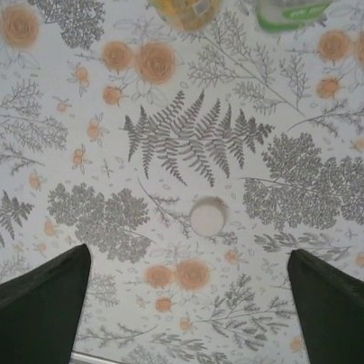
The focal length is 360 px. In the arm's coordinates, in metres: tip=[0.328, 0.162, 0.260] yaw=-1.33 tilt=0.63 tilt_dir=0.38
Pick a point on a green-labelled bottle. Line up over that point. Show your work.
Green-labelled bottle: pixel (289, 6)
Where the gripper would land: (214, 172)
Offset right in the picture: about 0.056 m
Offset up in the picture: about 0.136 m
Picture right, in the arm's axes = (cos(yaw), sin(yaw)) = (cos(-1.33), sin(-1.33)) = (0.238, -0.971)
Picture up, in the arm's axes = (-sin(yaw), cos(yaw)) = (0.971, 0.238)
Move = offset right * picture right + offset up * picture up = 0.056 * (0.238, -0.971) + 0.136 * (0.971, 0.238) = (0.145, -0.022) m
Target = tip + move = (0.328, 0.162) + (0.145, -0.022) = (0.473, 0.140) m
Distance to move = sqrt(0.145^2 + (-0.022)^2) = 0.147 m
Lined up before moving (within 0.02 m)? 0.147 >= 0.02, so no
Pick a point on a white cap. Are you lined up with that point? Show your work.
White cap: pixel (209, 216)
Where the gripper would land: (214, 172)
Offset right in the picture: about -0.005 m
Offset up in the picture: about -0.047 m
Picture right, in the arm's axes = (cos(yaw), sin(yaw)) = (cos(-1.33), sin(-1.33)) = (0.238, -0.971)
Picture up, in the arm's axes = (-sin(yaw), cos(yaw)) = (0.971, 0.238)
Move = offset right * picture right + offset up * picture up = -0.005 * (0.238, -0.971) + (-0.047) * (0.971, 0.238) = (-0.047, -0.006) m
Target = tip + move = (0.328, 0.162) + (-0.047, -0.006) = (0.281, 0.156) m
Distance to move = sqrt((-0.047)^2 + (-0.006)^2) = 0.047 m
Lined up (within 0.02 m)? 0.047 >= 0.02, so no
